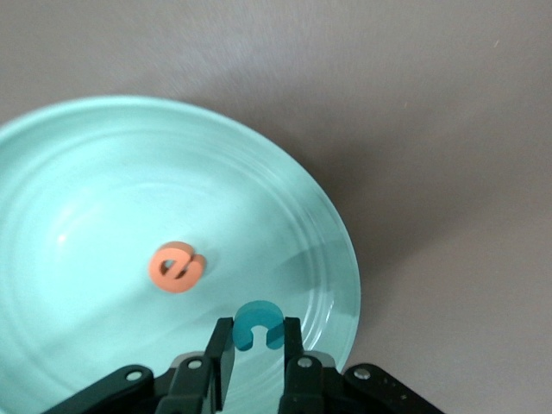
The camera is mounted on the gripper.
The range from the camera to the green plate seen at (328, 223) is 0.152 m.
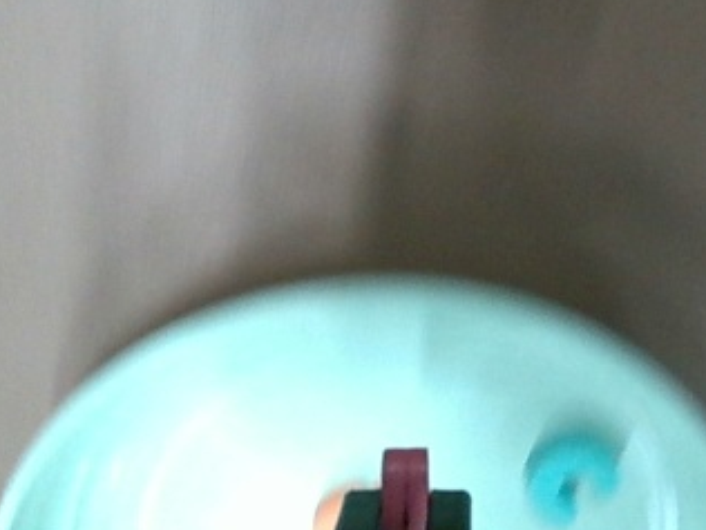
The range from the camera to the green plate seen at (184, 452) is 0.232 m.
